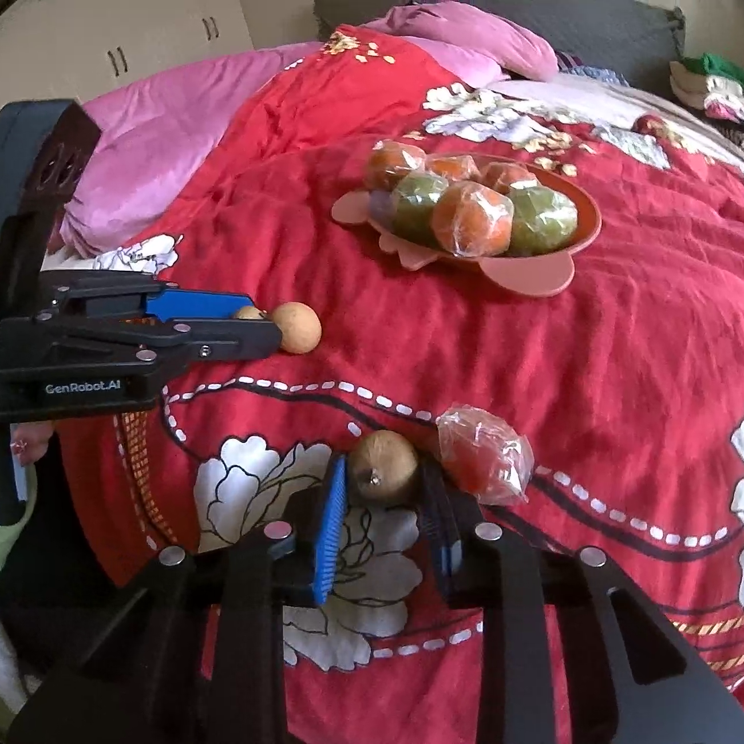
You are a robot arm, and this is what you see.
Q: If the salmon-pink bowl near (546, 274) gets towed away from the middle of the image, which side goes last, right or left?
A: Left
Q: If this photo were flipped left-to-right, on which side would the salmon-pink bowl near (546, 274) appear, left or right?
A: Left
